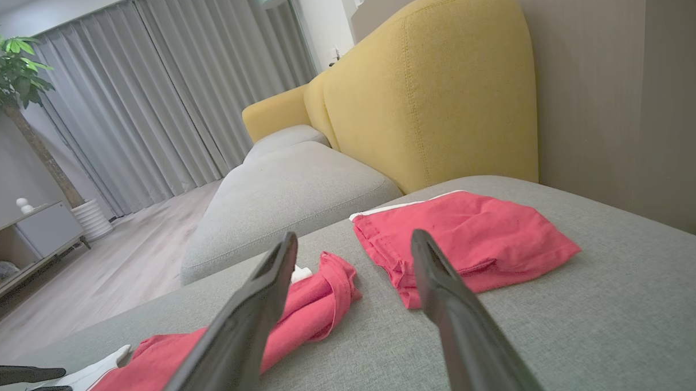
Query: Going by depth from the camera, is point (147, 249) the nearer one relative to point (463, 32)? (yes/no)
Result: no
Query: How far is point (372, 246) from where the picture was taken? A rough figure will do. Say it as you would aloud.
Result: thirty-one centimetres
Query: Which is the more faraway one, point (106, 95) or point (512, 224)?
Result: point (106, 95)
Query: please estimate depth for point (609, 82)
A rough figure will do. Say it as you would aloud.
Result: forty-eight centimetres
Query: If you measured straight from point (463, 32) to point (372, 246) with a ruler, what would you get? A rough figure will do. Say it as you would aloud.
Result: forty-six centimetres
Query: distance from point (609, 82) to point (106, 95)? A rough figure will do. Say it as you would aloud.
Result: four hundred eighteen centimetres
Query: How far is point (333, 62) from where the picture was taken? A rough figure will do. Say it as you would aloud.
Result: two hundred forty-six centimetres
